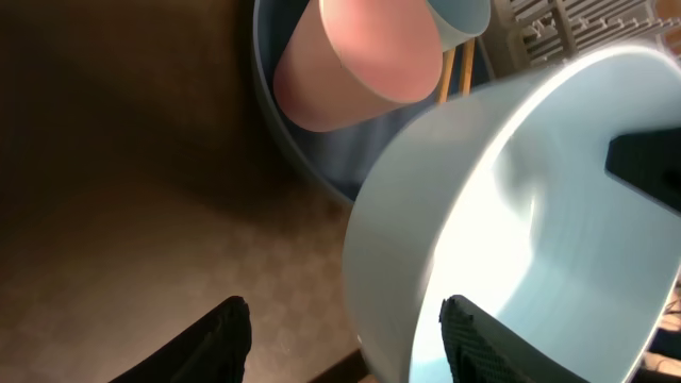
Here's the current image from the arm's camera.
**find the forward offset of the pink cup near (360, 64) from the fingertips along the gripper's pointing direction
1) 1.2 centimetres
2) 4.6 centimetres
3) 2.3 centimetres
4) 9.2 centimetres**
4

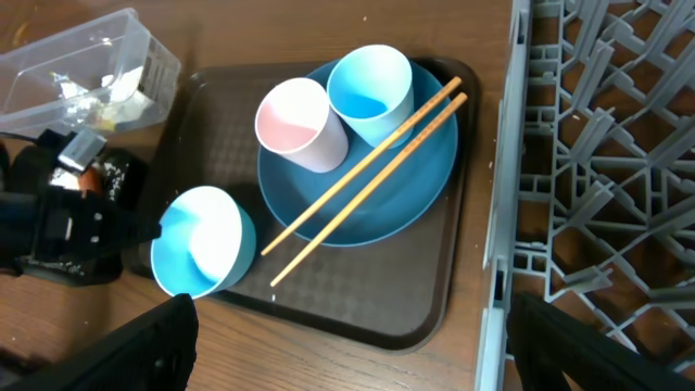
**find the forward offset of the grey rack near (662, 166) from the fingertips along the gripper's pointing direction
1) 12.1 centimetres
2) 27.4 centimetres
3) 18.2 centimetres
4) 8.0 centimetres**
3

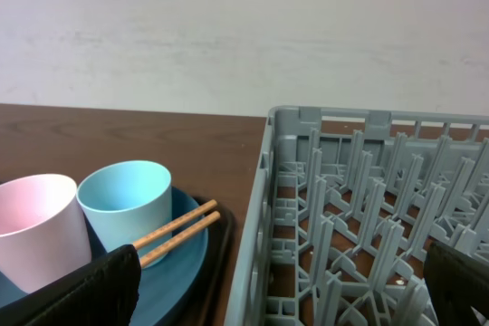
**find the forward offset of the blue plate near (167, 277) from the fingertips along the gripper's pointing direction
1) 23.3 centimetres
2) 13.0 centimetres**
2

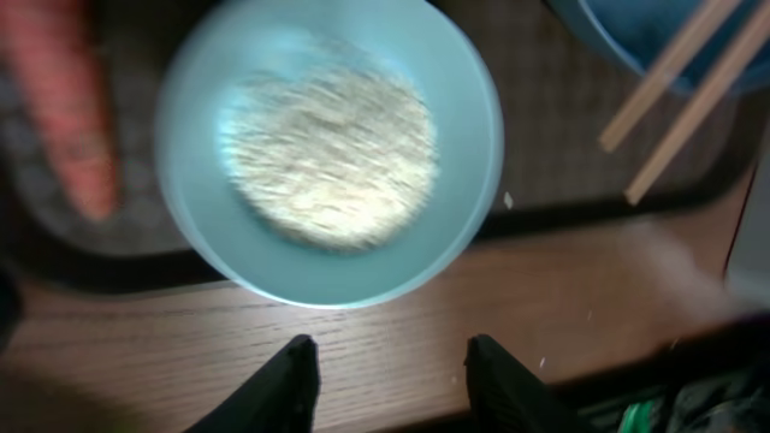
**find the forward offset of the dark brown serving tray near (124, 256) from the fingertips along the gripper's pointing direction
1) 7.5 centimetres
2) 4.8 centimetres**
1

